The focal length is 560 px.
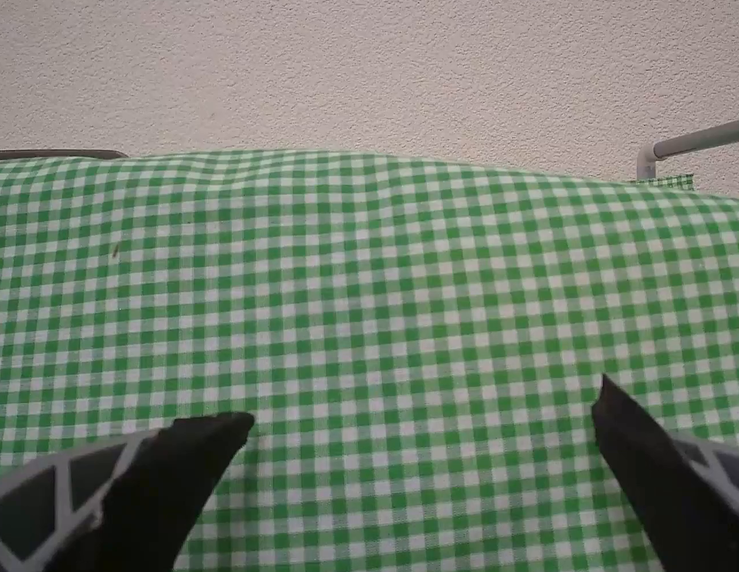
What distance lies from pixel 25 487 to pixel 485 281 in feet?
0.335

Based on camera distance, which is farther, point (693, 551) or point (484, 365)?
point (484, 365)

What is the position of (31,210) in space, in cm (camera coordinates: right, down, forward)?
(-9.5, -2.1, 15.3)

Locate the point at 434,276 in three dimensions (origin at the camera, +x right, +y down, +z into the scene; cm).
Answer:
(1.6, -0.3, 13.7)

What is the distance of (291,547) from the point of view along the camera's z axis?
0.120 m

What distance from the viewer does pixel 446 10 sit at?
454 mm

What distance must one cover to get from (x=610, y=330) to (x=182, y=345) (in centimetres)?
10.5

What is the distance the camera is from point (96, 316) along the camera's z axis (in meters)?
0.143

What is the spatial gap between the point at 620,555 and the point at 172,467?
0.307ft

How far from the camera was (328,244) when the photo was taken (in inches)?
5.63

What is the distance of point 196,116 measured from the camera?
19.06 inches

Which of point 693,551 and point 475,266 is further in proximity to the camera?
point 475,266

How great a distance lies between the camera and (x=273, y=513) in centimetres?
12.3

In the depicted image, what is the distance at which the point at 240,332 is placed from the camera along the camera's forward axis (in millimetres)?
137

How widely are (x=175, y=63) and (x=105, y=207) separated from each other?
0.384 m

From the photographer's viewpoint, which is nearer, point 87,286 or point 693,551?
point 693,551

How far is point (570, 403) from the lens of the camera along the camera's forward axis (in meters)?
0.126
